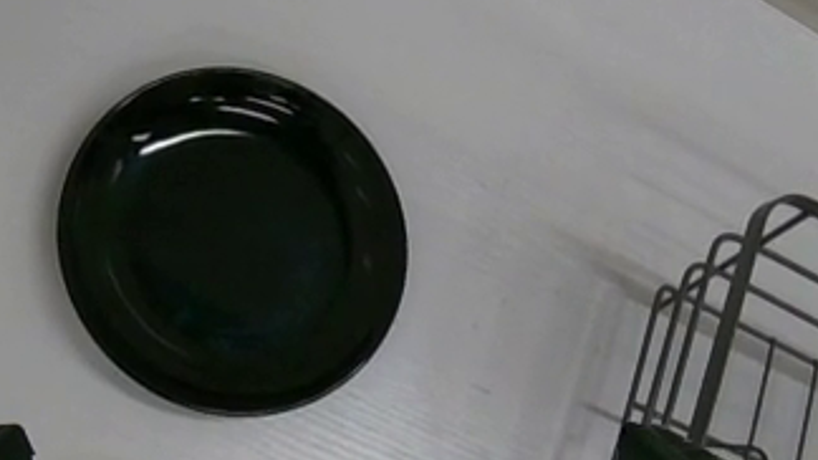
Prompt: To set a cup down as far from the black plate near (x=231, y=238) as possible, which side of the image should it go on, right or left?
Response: Right

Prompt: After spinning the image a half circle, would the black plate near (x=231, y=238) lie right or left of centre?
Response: Right

